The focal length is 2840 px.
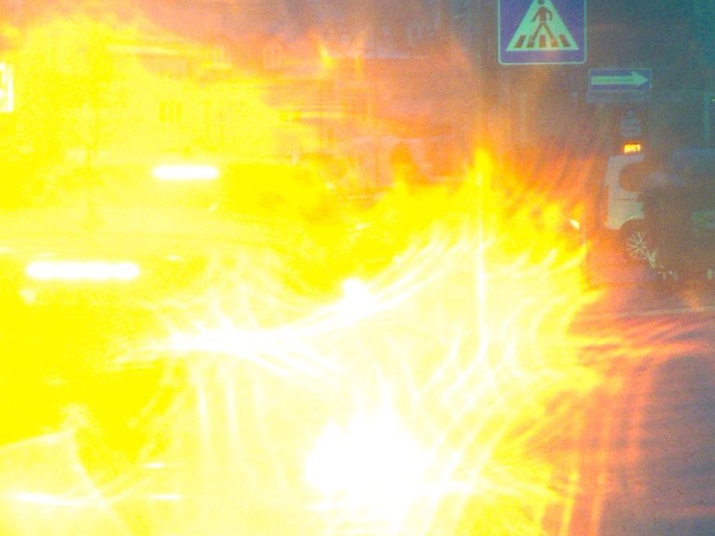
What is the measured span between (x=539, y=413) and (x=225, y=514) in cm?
1260

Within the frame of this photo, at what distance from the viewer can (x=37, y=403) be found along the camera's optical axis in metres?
6.01

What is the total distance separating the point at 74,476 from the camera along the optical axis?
19.5ft

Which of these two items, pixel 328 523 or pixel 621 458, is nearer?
pixel 328 523

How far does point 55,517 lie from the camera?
5.98 m

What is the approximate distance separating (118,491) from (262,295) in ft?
1.79

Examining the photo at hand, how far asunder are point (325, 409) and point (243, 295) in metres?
0.53

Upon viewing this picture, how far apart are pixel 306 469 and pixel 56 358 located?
587 millimetres

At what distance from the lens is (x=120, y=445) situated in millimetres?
5993

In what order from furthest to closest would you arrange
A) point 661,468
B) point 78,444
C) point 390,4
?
point 390,4
point 661,468
point 78,444

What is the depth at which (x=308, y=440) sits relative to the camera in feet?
19.8

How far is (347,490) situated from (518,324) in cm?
1820

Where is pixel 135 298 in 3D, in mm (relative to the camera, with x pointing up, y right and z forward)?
(-68, -504, 6414)

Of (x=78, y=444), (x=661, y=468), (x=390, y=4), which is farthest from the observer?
(x=390, y=4)

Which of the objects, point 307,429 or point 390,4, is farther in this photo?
point 390,4

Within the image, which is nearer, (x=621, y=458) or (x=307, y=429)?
(x=307, y=429)

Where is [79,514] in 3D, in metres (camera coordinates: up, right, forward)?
(-0.52, -0.59, 5.97)

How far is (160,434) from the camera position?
599cm

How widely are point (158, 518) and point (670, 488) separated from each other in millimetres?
7892

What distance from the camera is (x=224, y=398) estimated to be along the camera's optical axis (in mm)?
6033

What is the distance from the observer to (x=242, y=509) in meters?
5.99

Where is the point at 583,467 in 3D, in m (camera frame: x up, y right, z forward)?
(-1.02, 1.16, 14.67)

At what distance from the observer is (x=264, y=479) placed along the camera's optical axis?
19.7 ft
